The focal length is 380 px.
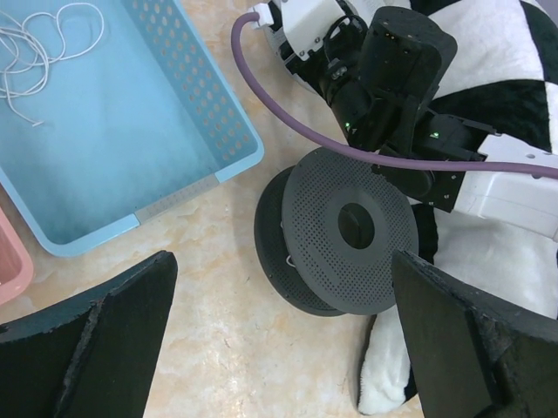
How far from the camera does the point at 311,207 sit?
40.4 cm

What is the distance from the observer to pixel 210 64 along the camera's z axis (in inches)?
14.50

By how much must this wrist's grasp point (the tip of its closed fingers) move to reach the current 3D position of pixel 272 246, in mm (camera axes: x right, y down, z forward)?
(-9, 21, 267)

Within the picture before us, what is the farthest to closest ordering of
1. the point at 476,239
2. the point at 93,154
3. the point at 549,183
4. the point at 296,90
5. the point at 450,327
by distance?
the point at 296,90 → the point at 476,239 → the point at 93,154 → the point at 549,183 → the point at 450,327

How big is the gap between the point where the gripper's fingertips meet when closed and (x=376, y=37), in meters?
0.216

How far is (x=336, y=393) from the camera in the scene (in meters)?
0.437

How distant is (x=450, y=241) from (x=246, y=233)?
254 mm

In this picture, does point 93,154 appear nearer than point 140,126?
Yes

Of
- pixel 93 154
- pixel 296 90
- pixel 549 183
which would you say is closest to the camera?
pixel 549 183

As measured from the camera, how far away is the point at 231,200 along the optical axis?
17.13 inches

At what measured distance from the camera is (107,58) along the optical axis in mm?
403

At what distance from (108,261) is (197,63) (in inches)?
8.42

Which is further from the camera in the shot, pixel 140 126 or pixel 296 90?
pixel 296 90

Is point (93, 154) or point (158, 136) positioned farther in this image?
point (158, 136)

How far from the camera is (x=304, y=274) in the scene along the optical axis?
1.241 ft

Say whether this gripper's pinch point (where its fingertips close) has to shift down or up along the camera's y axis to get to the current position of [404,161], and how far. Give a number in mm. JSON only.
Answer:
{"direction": "up", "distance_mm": 58}

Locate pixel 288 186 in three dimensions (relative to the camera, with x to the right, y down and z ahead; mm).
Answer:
(10, -23, 396)

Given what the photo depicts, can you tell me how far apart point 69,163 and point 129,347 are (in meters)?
0.309

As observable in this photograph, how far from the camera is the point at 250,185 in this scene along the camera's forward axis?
1.485 feet

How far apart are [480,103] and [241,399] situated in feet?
1.504

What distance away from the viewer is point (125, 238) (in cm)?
36.7

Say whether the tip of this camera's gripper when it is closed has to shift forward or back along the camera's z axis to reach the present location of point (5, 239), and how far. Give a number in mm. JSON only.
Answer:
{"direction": "forward", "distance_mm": 111}

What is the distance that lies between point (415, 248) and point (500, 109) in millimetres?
208

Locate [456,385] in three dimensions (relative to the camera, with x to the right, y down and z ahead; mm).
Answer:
(44, 44, 92)

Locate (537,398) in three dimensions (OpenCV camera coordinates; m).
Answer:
(0.044, 0.032, 0.063)

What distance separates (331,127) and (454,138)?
250 mm

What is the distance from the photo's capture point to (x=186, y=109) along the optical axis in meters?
0.431
